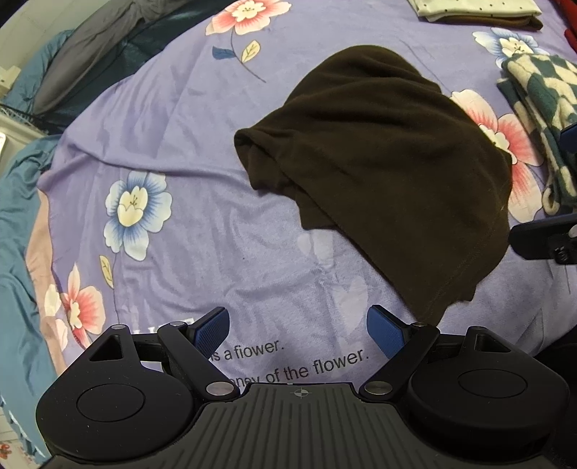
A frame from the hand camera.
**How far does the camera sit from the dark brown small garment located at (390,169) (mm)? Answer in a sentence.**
The dark brown small garment located at (390,169) has a depth from the camera of 232 millimeters.

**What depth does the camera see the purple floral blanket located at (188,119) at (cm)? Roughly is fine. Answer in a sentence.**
The purple floral blanket located at (188,119) has a depth from the camera of 31 centimeters.

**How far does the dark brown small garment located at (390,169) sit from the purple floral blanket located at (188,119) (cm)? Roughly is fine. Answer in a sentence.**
In the real scene, the purple floral blanket located at (188,119) and the dark brown small garment located at (390,169) are separated by 27 centimeters, point to point.

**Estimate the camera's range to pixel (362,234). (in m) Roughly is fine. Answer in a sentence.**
The distance between the lens and pixel (362,234) is 0.23 meters.

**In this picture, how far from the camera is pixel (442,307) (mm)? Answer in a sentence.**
Along the camera's viewing axis, pixel (442,307) is 204 millimeters out.

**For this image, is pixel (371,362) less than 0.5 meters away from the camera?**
Yes

